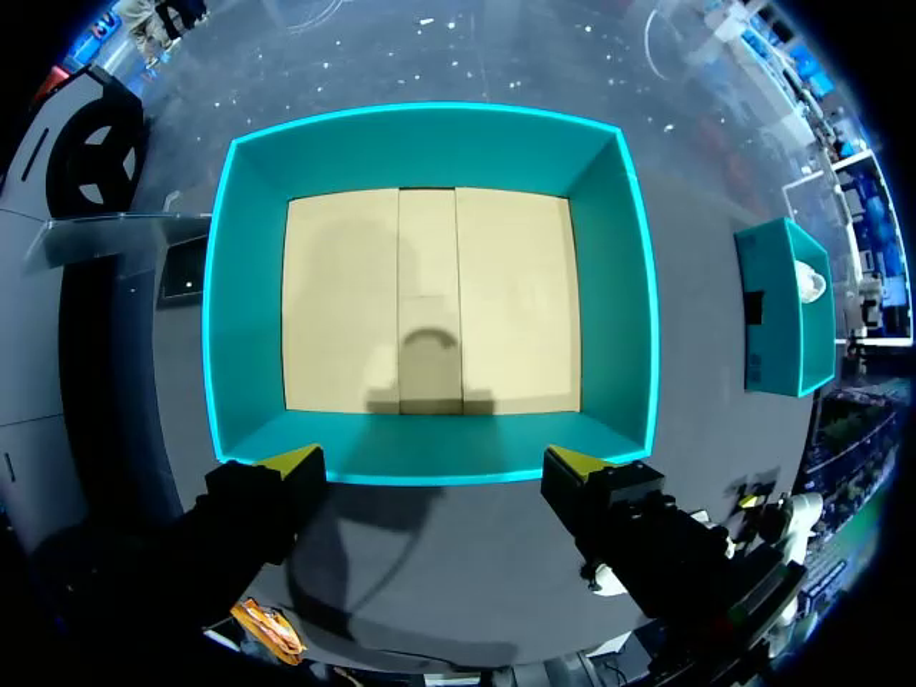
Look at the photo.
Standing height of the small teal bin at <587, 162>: 134mm.
